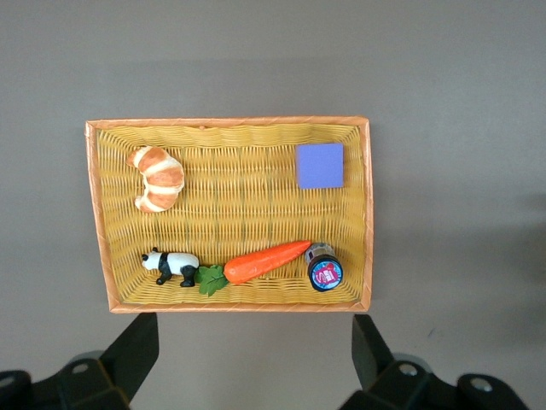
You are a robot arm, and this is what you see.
How much is the width of the shallow yellow tray basket located at (x=241, y=204)? [centimeters] Roughly 27.6 cm.
So how long's the shallow yellow tray basket located at (x=241, y=204)? [centimeters] Roughly 39.7 cm.
depth from camera for the shallow yellow tray basket located at (x=241, y=204)
[centimeters] It's roughly 53.0 cm from the lens.
Tell me how far into the scene the croissant located at (x=162, y=171) sits, measured from the camera. [centimeters] I'd estimate 47.2 cm.
Measure the croissant located at (x=162, y=171) to the shallow yellow tray basket located at (x=241, y=204), straight line. [centimeters] ~13.1 cm
